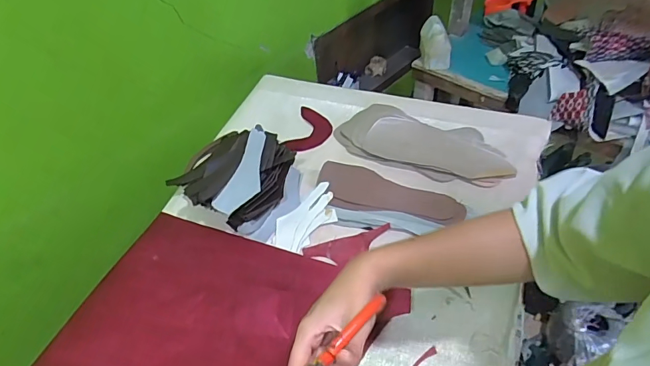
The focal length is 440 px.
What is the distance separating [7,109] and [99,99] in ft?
0.567

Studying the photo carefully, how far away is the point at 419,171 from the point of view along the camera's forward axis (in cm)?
78.0

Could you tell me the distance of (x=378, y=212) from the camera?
28.41 inches

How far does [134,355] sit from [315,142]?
0.485 meters

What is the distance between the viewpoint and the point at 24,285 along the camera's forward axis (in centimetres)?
103.1

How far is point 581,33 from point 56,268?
4.708 ft

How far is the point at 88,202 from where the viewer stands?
1.081 meters

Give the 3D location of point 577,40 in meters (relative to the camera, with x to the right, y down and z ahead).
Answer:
(0.630, -0.355, 1.104)

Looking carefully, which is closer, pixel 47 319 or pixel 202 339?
pixel 202 339

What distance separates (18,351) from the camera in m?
1.100

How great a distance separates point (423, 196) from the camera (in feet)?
2.425

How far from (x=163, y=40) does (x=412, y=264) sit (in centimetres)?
79.8

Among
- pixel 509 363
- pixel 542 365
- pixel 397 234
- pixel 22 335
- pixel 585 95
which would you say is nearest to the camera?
pixel 509 363

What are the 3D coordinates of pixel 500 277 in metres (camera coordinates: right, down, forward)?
(0.176, 0.095, 0.442)

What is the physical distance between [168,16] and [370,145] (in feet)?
1.706

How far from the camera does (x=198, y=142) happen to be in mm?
1159

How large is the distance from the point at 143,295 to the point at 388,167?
1.487 ft

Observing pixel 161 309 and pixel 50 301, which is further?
pixel 50 301

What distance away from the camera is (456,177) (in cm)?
75.9

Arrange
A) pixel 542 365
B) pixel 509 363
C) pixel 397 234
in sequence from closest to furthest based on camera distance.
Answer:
1. pixel 509 363
2. pixel 397 234
3. pixel 542 365

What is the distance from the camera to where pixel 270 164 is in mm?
741

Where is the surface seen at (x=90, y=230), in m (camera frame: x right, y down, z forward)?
(-0.589, 0.120, 1.106)

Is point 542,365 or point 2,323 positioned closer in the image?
point 2,323
